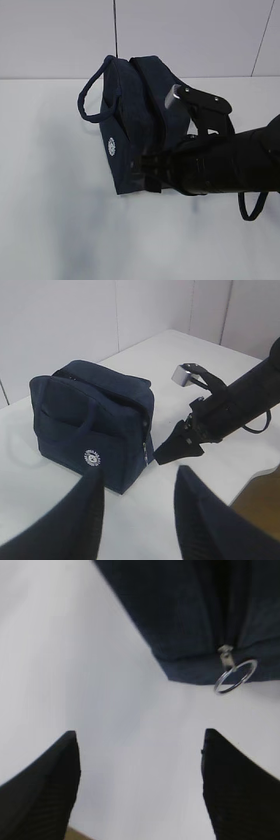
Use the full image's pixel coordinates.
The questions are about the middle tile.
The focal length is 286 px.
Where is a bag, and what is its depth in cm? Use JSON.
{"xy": [93, 421], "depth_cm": 45.0}
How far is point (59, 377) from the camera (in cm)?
48.6
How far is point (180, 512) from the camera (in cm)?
10.8
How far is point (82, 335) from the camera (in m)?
0.807
